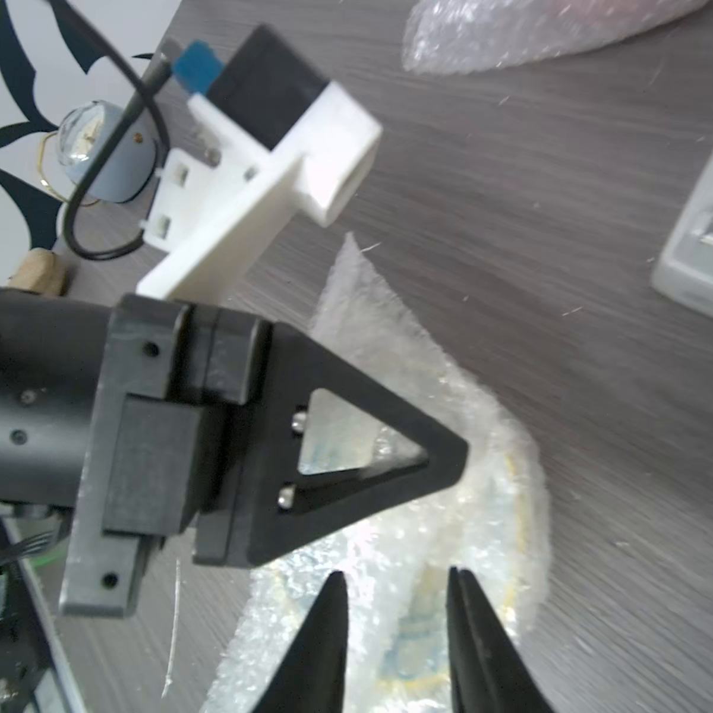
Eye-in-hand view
Prompt: Quick check: fingertips to the plastic bag at (480,526), along the approach axis, how far? Give it in m. A rough figure will do. Leave out the unit.
Response: 0.05

Prompt: If you want to line up with the plastic bag at (480,526), is it a left or a right move?
Response: right

